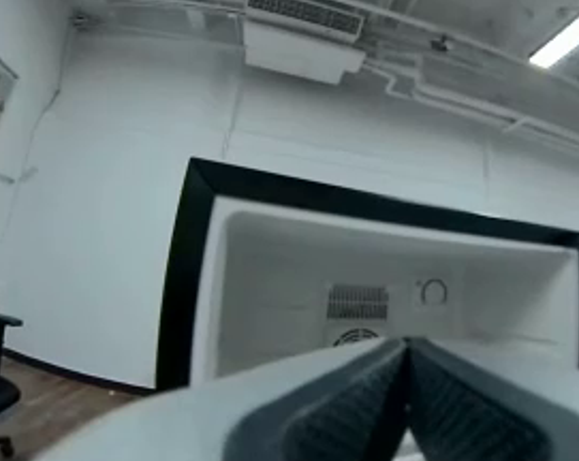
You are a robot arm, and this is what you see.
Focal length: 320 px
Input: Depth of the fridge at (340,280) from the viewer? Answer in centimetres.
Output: roughly 44.2 centimetres
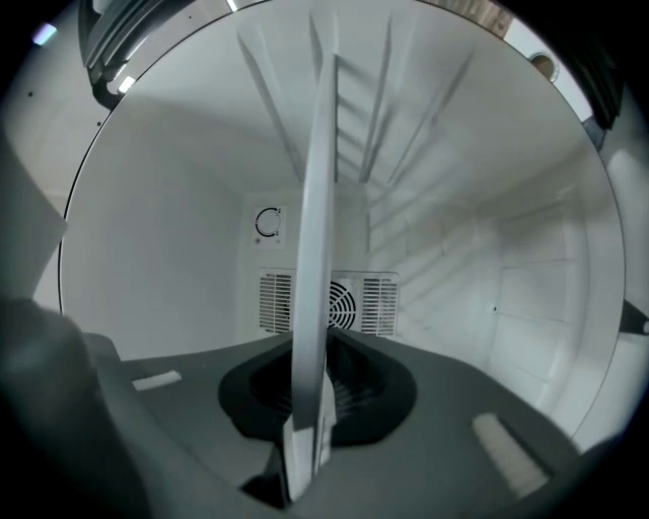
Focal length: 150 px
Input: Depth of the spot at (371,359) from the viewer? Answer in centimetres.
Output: roughly 6.2 centimetres
